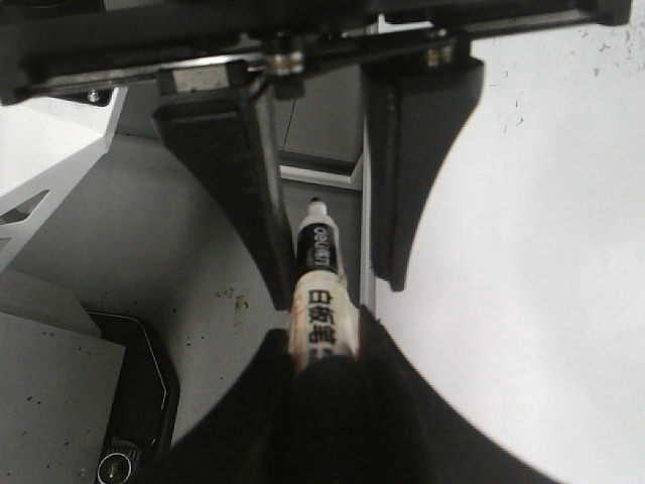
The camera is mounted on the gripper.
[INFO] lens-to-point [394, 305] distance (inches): 17.2
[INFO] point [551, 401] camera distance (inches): 12.4
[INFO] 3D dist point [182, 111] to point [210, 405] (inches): 39.6
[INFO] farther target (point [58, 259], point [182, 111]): point [58, 259]
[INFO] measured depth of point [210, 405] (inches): 40.5
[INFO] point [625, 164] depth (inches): 13.1
